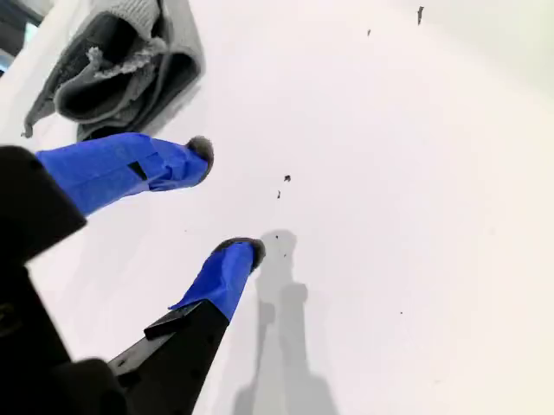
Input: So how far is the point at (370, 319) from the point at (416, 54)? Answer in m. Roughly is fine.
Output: 0.11
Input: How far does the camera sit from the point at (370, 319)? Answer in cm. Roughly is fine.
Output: 14
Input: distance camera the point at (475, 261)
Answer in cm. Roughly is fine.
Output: 12
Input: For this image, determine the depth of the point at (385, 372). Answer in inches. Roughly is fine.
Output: 5
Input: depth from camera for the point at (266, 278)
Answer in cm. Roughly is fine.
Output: 17
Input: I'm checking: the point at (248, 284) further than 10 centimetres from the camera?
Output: yep
